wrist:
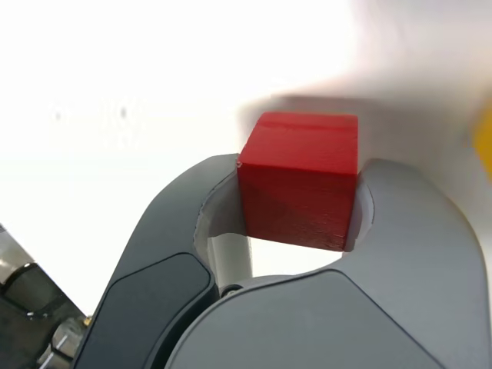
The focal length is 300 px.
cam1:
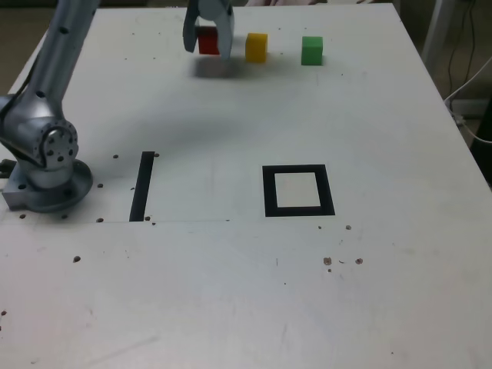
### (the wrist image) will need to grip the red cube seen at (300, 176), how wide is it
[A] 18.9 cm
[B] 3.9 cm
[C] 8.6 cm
B

